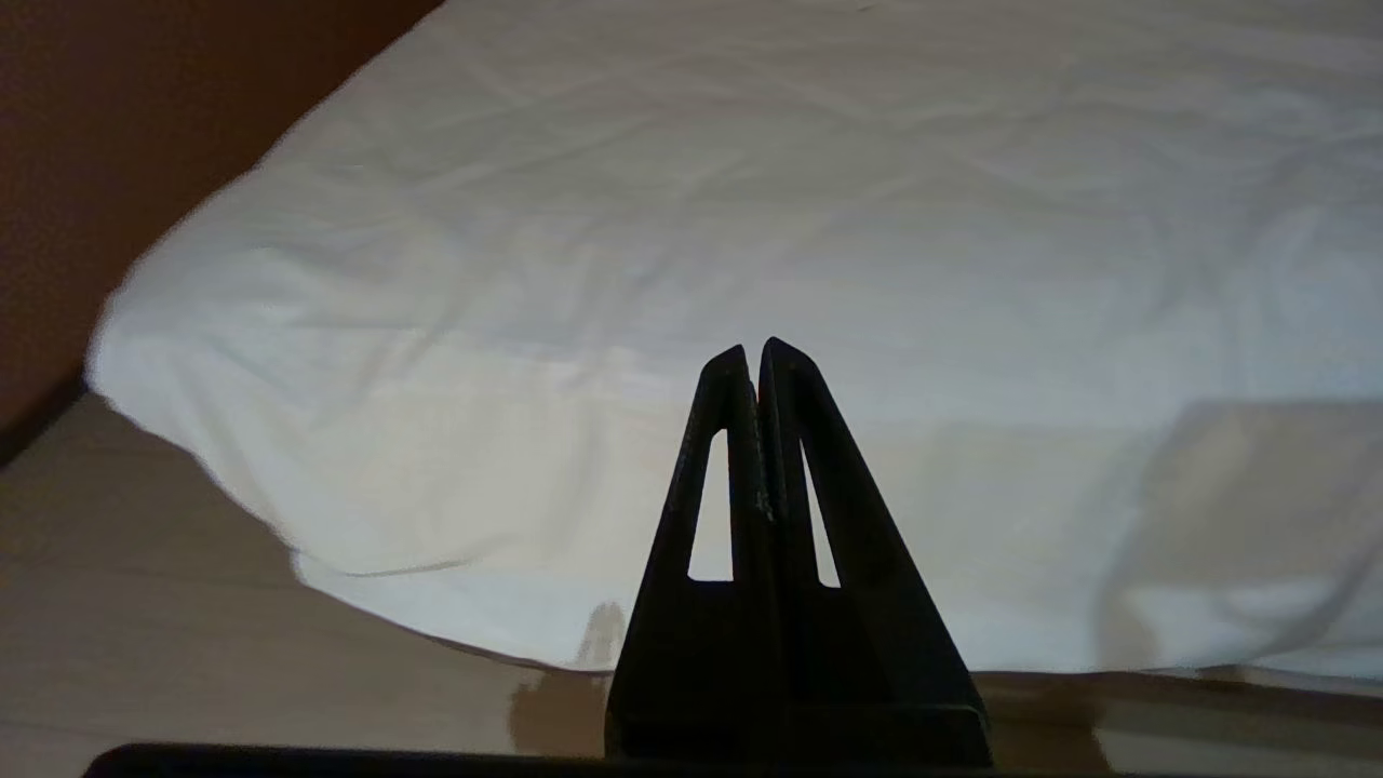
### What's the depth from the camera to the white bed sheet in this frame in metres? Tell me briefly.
I'd say 0.385 m.

